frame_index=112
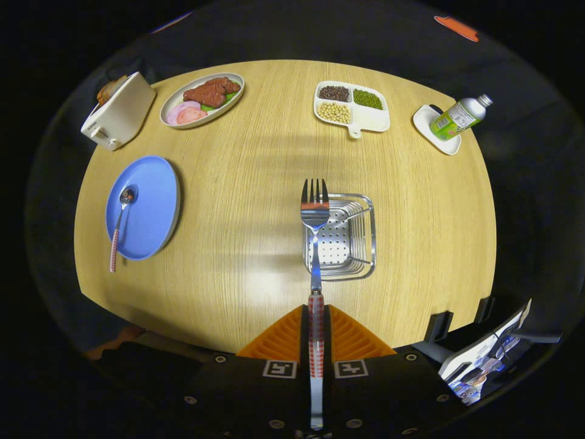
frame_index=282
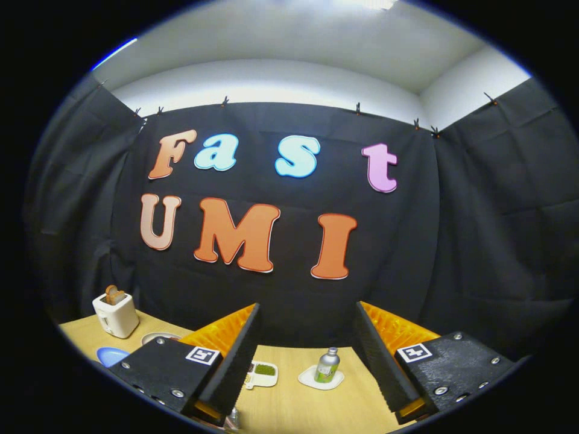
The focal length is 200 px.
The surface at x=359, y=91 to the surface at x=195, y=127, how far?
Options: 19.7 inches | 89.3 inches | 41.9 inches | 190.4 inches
41.9 inches

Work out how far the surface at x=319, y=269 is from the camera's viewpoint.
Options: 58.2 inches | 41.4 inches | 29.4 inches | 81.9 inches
29.4 inches

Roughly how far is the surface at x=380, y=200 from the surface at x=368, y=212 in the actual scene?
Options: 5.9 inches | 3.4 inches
3.4 inches

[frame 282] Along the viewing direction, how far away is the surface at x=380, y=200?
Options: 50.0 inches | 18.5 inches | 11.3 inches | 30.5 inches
30.5 inches

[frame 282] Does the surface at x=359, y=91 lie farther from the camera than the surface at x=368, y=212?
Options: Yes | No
Yes

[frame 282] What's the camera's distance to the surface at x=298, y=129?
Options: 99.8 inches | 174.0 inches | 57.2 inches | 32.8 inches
32.8 inches

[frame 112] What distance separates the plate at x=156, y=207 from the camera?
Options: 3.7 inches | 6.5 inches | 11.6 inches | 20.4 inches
11.6 inches

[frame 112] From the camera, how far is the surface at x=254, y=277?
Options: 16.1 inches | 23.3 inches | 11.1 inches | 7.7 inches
11.1 inches

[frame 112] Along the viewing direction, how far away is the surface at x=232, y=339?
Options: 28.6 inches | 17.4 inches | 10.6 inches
10.6 inches

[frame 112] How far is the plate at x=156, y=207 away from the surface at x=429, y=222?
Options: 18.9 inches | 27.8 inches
18.9 inches

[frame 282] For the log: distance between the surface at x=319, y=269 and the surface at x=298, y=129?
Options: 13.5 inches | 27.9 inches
27.9 inches

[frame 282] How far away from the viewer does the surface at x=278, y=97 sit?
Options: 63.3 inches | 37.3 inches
37.3 inches

